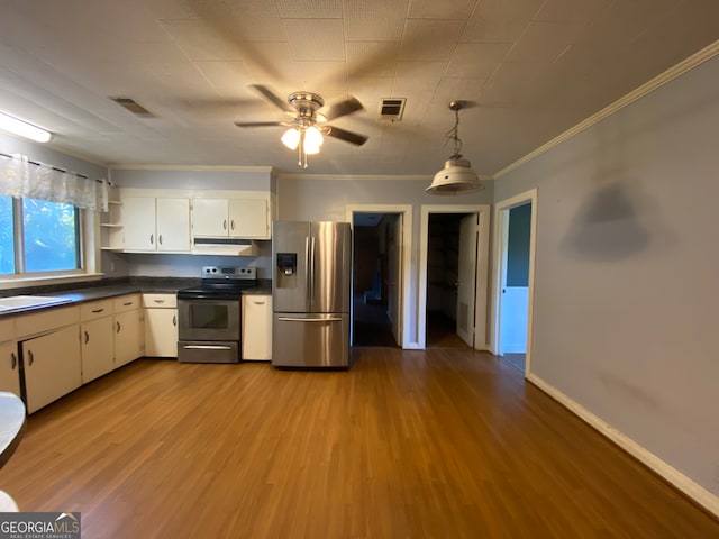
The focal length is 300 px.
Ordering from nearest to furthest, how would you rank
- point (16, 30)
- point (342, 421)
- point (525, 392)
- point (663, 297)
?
point (16, 30)
point (663, 297)
point (342, 421)
point (525, 392)

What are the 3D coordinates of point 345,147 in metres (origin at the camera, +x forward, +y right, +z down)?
(3.05, -0.14, -1.23)

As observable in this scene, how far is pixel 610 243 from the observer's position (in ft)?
7.27

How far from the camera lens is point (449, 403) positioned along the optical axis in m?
2.71

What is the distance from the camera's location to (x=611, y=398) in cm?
219

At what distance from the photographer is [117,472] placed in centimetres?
181

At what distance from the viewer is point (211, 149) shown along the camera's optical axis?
3201mm

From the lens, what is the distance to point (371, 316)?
6609 millimetres

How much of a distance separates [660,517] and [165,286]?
4898mm

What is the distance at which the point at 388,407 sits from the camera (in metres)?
2.64

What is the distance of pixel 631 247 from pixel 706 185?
52 cm

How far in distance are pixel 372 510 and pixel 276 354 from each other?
214cm

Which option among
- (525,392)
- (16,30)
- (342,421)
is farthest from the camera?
(525,392)

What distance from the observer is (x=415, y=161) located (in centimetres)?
346

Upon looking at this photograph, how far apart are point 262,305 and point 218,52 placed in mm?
2522

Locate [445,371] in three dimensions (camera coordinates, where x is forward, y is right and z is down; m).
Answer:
(3.45, 0.98, 1.17)

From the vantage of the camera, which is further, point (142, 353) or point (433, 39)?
point (142, 353)

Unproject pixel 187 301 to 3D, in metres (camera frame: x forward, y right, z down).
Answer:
(3.50, -2.00, 0.37)

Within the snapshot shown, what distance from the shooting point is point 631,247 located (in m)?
2.04

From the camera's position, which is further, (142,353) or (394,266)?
(394,266)

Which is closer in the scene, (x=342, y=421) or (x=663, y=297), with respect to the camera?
(x=663, y=297)

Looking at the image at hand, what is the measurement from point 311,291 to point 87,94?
2.40 meters

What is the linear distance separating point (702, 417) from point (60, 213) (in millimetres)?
5673
